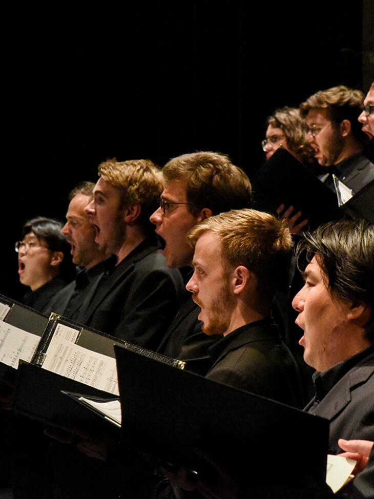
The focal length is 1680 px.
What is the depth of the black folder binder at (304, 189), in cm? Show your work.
Endpoints: (271, 155), (340, 218)
Real size: about 33.9 cm
Apparent size = sqrt((340 - 271)^2 + (218 - 155)^2) = 93 px
Depth = focal length * real size / apparent size = 1680 * 33.9 / 93 = 612.4 cm
